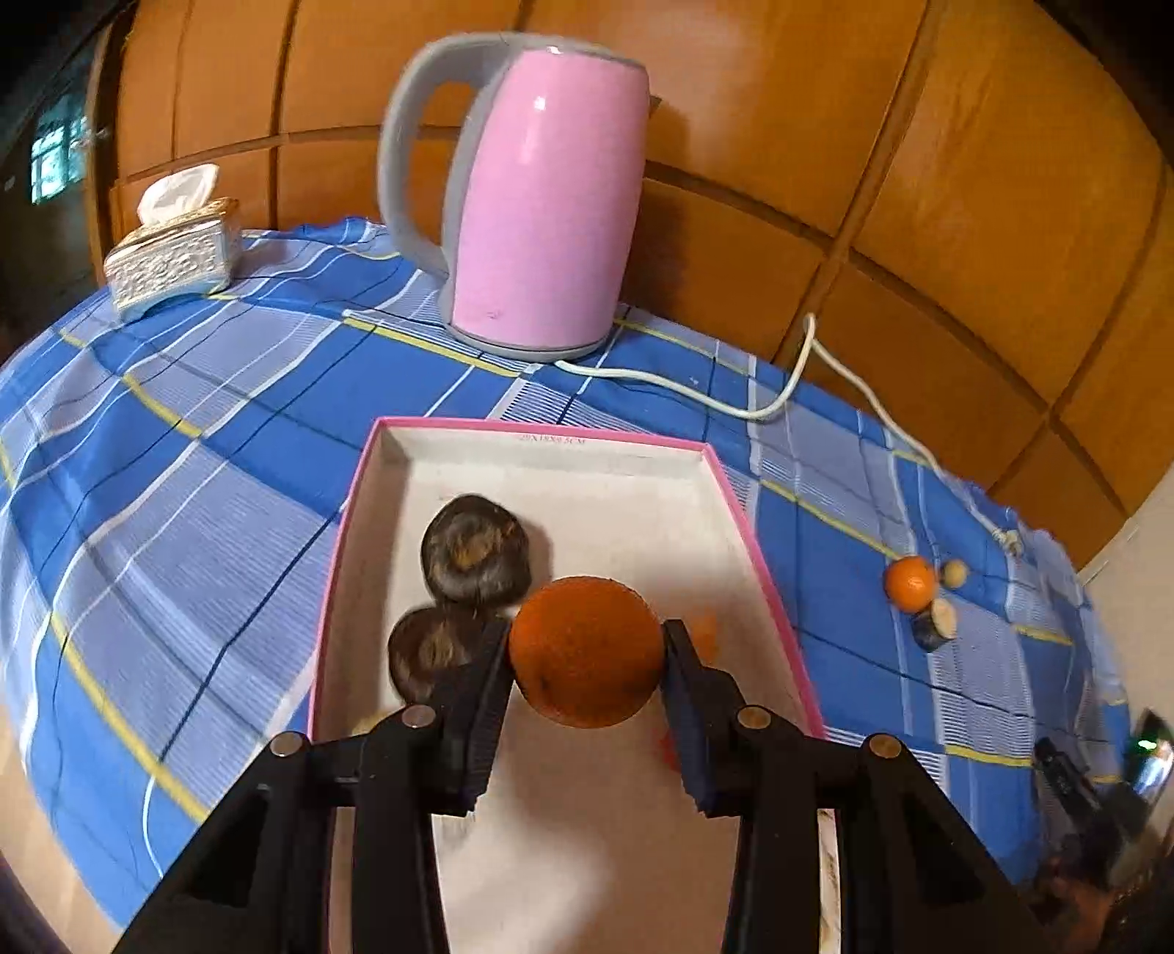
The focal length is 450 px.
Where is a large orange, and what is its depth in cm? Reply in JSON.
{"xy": [585, 641], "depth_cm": 9.7}
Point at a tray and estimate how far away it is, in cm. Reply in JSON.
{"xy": [585, 849], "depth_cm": 12.7}
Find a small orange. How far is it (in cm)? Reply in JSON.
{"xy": [910, 581], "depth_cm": 24.1}
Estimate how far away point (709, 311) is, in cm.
42.8
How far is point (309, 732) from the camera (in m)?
0.107
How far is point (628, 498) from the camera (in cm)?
24.5
